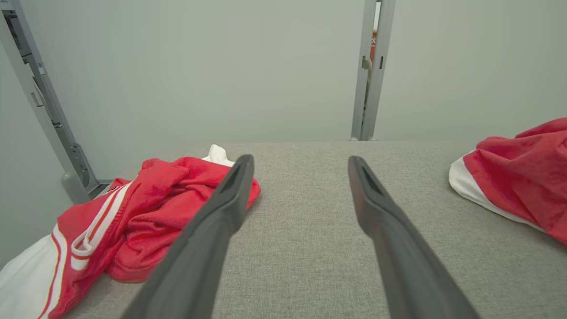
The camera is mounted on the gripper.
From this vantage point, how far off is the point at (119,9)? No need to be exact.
620 millimeters
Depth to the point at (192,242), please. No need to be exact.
67 millimeters
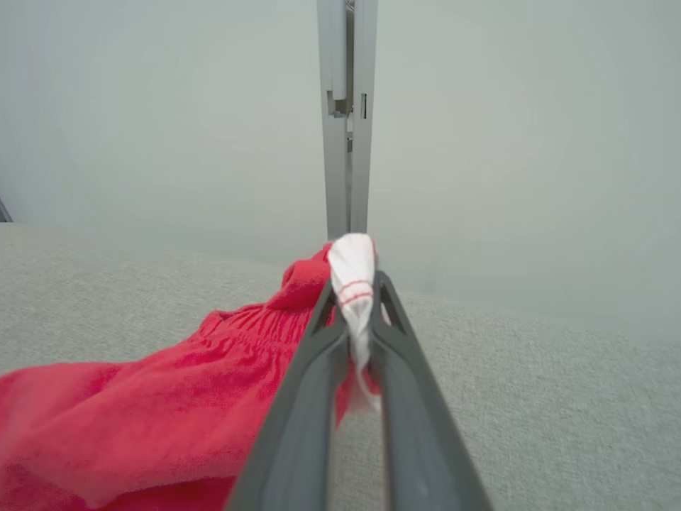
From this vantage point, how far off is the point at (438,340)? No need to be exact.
293 millimeters
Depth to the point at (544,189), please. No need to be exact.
501 millimeters
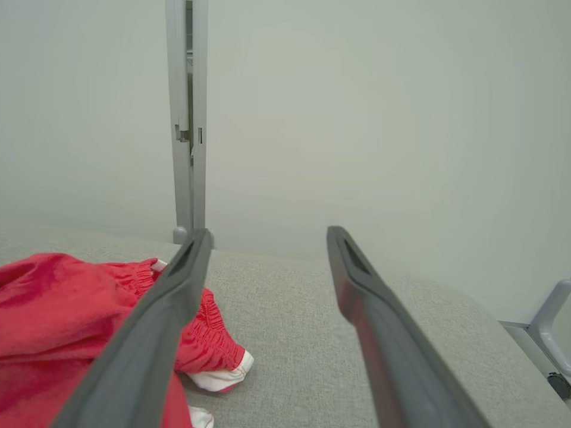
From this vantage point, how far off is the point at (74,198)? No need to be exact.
725 millimeters
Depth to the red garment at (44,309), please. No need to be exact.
176 millimeters
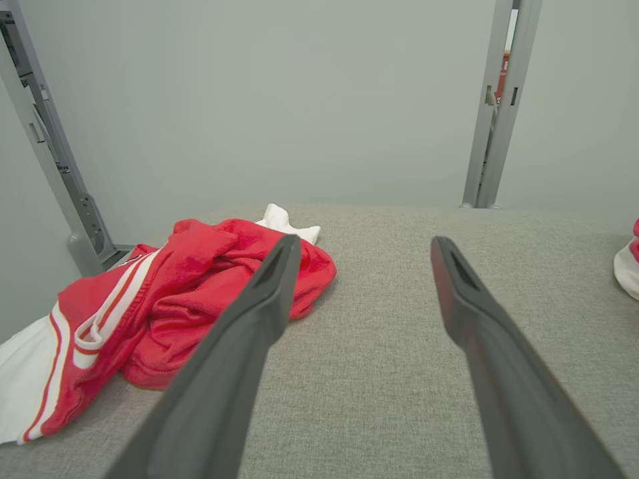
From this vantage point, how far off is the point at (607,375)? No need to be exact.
206 millimeters
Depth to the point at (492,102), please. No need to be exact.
617 millimeters
